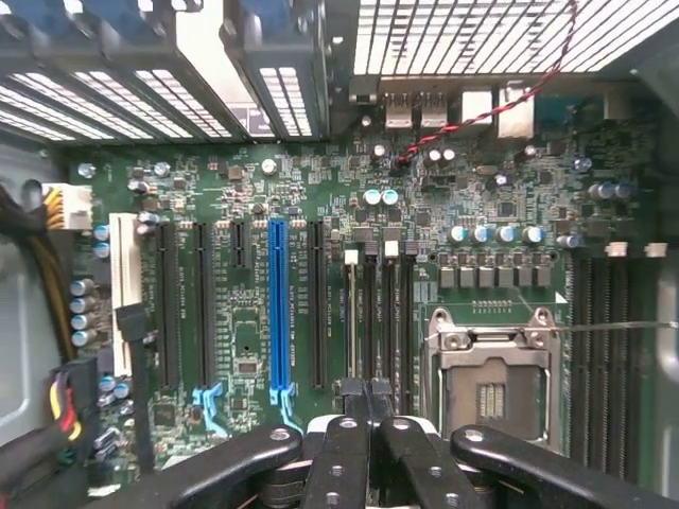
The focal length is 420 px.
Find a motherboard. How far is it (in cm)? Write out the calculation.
Pixel: (291, 269)
Edge pixels: (74, 318), (620, 280)
Apparent size = √((620 − 74)² + (318 − 280)²) = 547 px
Real size ≈ 29.7 cm
Distance = focal length × real size / apparent size = 420 × 29.7 / 547 = 22.8 cm
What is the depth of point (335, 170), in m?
0.228
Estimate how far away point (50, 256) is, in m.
0.210
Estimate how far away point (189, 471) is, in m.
0.083
